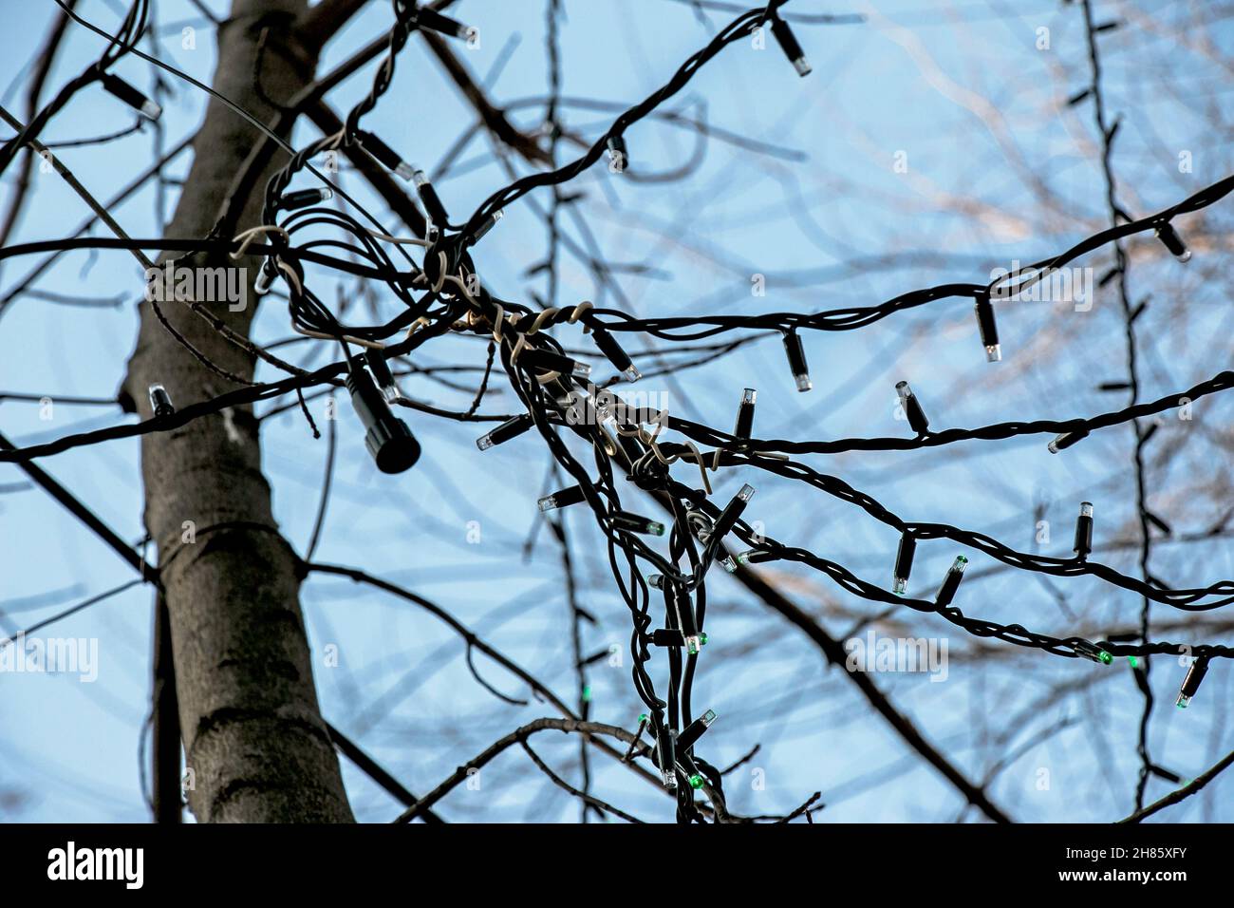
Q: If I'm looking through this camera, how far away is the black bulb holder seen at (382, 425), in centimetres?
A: 109.4 centimetres
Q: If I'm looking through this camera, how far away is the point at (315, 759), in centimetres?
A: 130.4 centimetres
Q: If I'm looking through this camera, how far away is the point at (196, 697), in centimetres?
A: 133.4 centimetres
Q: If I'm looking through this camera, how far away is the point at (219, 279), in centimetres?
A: 146.3 centimetres
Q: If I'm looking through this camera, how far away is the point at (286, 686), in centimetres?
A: 134.2 centimetres
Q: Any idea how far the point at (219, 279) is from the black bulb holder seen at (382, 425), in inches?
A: 17.0 inches
